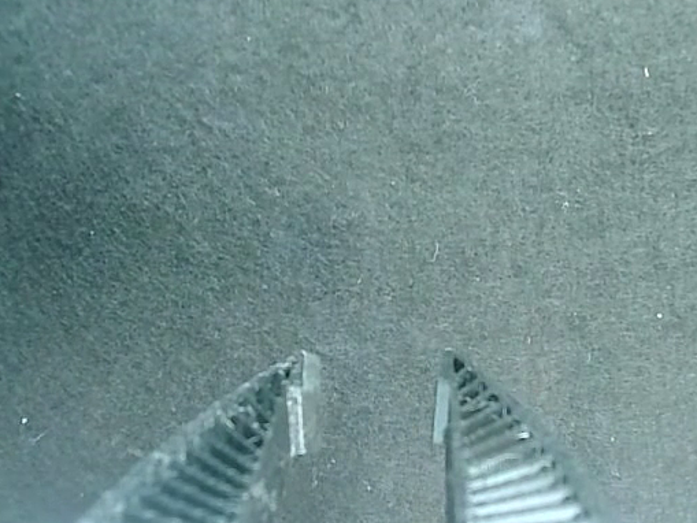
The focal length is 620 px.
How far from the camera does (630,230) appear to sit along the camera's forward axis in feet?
0.541

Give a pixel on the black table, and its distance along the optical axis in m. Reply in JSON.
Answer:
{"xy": [348, 118], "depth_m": 0.157}

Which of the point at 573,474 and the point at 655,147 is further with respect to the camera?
the point at 655,147

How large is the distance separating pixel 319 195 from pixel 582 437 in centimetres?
9.8

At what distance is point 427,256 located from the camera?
0.163 meters

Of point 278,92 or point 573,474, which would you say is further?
point 278,92

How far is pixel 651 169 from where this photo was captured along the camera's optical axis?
0.535ft

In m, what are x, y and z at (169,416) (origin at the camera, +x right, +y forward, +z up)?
(-0.048, 0.166, -0.042)

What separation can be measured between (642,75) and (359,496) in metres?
0.133

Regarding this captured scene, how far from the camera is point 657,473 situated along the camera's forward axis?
175mm

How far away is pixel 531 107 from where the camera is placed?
15.9 centimetres

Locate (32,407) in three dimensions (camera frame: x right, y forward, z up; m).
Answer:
(-0.084, 0.165, -0.039)

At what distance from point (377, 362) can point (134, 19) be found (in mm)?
105

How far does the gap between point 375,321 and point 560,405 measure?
2.22 inches

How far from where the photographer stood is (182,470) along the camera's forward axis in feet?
0.308

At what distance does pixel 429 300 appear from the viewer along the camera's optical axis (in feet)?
0.542

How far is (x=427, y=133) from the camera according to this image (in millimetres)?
159
